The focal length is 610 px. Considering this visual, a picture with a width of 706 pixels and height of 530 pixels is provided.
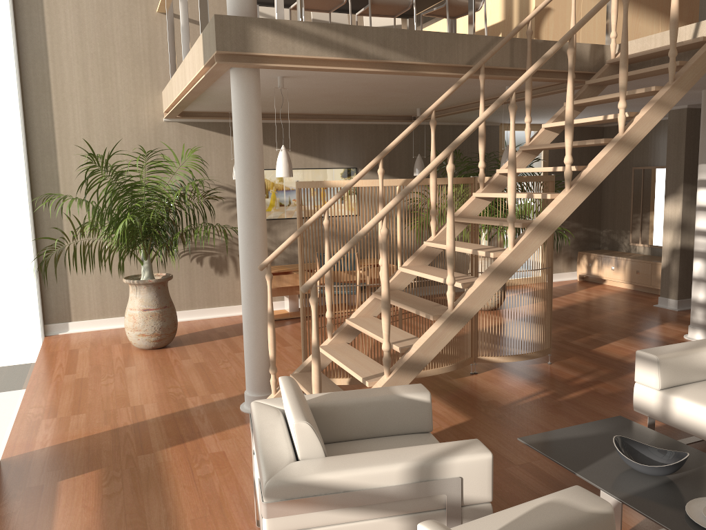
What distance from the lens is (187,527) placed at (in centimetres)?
295

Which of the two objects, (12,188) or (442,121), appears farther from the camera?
(442,121)

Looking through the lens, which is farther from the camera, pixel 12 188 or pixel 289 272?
pixel 289 272

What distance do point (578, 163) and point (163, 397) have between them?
7327mm

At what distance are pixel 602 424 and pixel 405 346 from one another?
1.14 meters

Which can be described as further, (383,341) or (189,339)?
(189,339)

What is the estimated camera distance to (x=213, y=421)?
426 centimetres

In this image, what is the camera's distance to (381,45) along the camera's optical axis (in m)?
4.32

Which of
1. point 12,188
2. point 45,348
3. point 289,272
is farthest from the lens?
point 289,272

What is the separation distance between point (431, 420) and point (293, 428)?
953 millimetres

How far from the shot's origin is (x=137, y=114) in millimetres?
6982

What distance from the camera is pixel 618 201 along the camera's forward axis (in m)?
9.42

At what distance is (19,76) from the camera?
641 centimetres

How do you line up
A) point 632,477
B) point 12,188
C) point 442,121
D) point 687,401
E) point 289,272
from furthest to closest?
point 442,121, point 289,272, point 12,188, point 687,401, point 632,477

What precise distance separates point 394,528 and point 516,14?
5.48 meters

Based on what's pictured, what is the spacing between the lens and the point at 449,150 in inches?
135

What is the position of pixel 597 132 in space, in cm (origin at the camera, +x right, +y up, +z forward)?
(381, 207, 954)

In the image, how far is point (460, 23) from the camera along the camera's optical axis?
23.5 feet

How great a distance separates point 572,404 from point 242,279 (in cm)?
254

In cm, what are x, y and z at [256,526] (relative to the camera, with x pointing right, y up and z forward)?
(-47, -126, 295)

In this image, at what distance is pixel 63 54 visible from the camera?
6.63 meters

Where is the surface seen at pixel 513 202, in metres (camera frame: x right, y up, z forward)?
(0.96, 0.37, 3.63)

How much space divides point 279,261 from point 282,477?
571 centimetres
